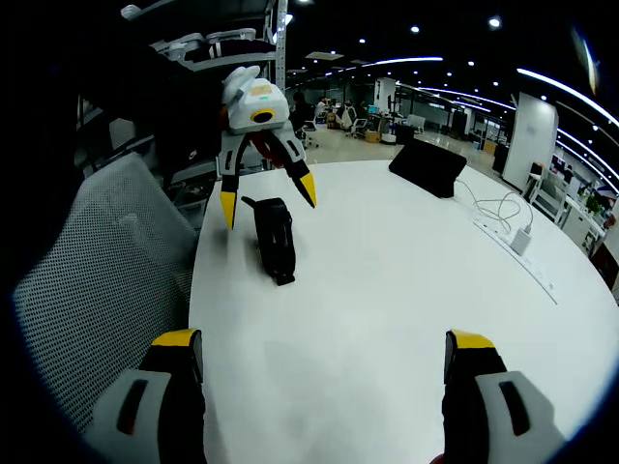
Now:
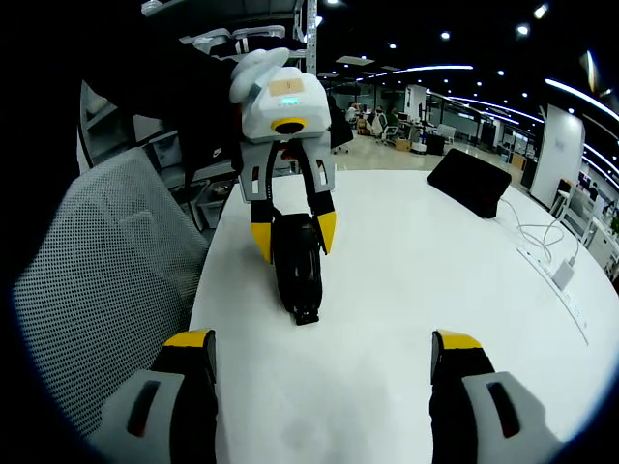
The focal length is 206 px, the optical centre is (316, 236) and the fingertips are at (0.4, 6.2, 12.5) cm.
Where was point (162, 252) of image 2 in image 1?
[159, 248]
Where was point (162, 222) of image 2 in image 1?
[159, 220]
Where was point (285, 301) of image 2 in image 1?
[267, 267]
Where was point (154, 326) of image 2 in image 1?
[153, 316]
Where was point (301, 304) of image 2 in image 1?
[279, 267]
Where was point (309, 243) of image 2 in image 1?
[282, 217]
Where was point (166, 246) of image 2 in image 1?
[163, 241]
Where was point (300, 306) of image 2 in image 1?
[279, 269]
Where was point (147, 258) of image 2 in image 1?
[146, 254]
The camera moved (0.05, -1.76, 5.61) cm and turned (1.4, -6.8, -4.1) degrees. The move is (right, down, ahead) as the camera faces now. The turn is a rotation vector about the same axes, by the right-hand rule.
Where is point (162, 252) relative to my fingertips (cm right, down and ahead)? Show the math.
Same point in image 1: (159, 248)
Lens distortion: significant, but it mostly cancels in the depth
With the camera's turn undone = (159, 248) rotated by (-1.4, 6.8, 4.1) degrees = (194, 242)
Shift in x = 194 - 162 = 32 px
Pixels from centre = 194 - 316 = -122 px
Depth = (focal length * move right - pixels from centre * move ahead) / shift = (206 * 0.05 - (-122) * 5.61) / 32 = (10.3 - (-684.42)) / 32 = 694.72 / 32 = 21.7 cm
Right of the camera: about -20.7 cm
Down from the camera: about 2.1 cm
From the fingertips = (right, down, depth) - fingertips = (-20.7, 2.1, 21.7) - (0.4, 6.2, 12.5) = (-21.1, -4.1, 9.2) cm
Is that point where the fingertips would close? no
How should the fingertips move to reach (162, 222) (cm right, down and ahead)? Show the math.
Same point in image 1: (159, 220)
Lens distortion: too large to triangulate
Depth by eye: about 23.3 cm
Right of the camera: about -22.0 cm
Down from the camera: about -2.0 cm
From the fingertips = (right, down, depth) - fingertips = (-22.0, -2.0, 23.3) - (0.4, 6.2, 12.5) = (-22.4, -8.2, 10.8) cm
Is that point where the fingertips would close? no
